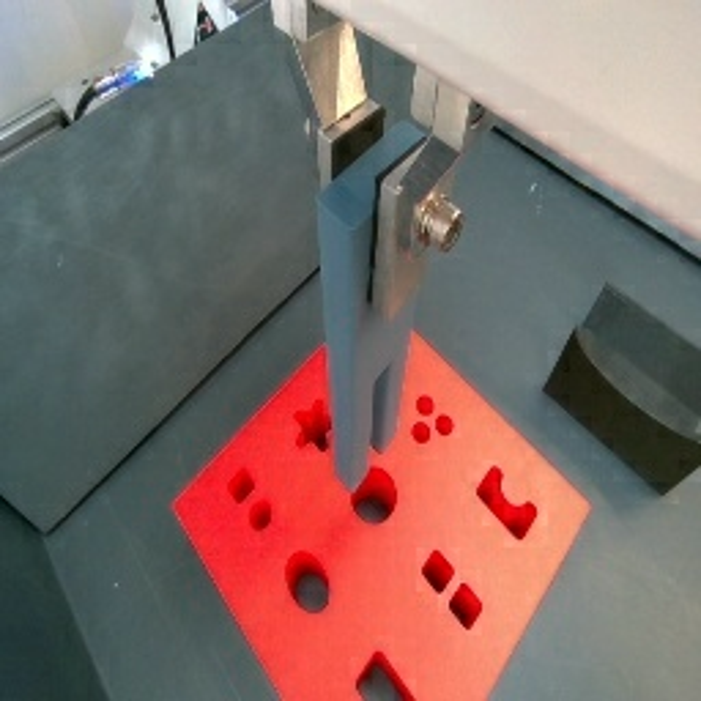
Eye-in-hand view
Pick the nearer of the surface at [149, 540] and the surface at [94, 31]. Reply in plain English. Should be the surface at [149, 540].
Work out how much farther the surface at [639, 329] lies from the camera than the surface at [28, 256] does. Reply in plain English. Just about 6.1 centimetres.
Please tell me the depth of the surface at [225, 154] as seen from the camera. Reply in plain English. 42.4 centimetres from the camera.
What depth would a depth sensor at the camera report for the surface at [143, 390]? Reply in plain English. That's 40.3 centimetres.
